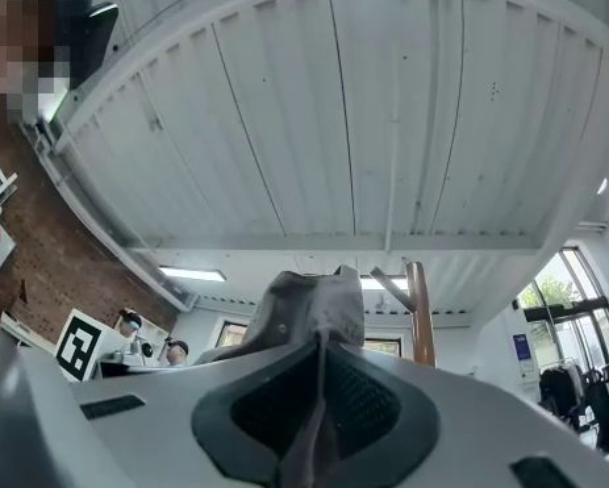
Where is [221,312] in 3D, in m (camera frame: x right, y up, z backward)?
(-1.789, -1.452, -4.040)

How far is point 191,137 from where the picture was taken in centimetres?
147.4

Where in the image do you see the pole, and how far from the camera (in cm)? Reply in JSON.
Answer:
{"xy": [418, 308], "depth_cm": 28.0}

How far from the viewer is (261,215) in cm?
200.2

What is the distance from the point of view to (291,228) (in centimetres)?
204.5

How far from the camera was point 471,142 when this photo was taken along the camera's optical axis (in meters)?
1.018

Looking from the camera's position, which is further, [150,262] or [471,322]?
[150,262]

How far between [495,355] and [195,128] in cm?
482.0

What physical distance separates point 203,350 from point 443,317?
14.757 feet

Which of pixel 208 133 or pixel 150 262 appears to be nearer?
pixel 208 133

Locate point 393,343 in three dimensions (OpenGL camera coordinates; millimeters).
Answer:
(1500, -1720, -2980)

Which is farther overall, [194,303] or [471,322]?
[194,303]

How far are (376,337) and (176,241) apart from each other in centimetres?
345.5

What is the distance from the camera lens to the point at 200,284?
3.717 m

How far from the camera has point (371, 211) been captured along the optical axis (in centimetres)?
167.3

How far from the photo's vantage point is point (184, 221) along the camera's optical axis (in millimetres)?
2349

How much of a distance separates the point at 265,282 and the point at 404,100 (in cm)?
282.9

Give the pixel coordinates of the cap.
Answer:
[299, 313]

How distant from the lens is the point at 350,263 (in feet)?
7.489
